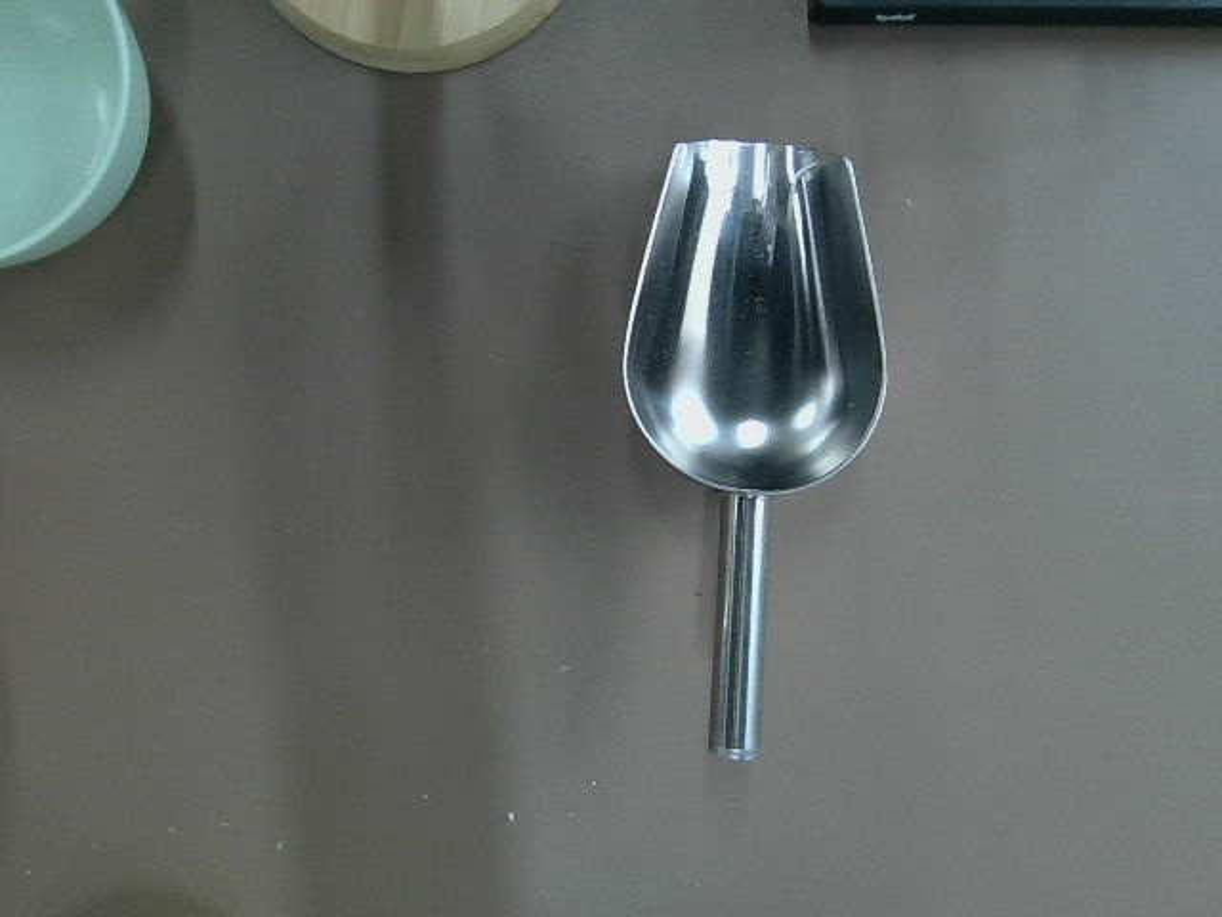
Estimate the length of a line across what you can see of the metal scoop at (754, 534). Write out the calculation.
True size ≈ 23.6 cm
Opposite edges: (754, 142), (754, 757)
Size in pixels = 757 - 142 = 615 px
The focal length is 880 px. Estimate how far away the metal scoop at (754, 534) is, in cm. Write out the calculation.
Depth = focal length * true size / size in pixels = 880 * 23.6 / 615 = 33.8 cm
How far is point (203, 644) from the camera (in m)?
0.365
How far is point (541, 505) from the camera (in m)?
0.366
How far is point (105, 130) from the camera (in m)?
0.355
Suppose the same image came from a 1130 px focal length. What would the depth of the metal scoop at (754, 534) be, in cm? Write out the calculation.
Depth = focal length * true size / size in pixels = 1130 * 23.6 / 615 = 43.4 cm
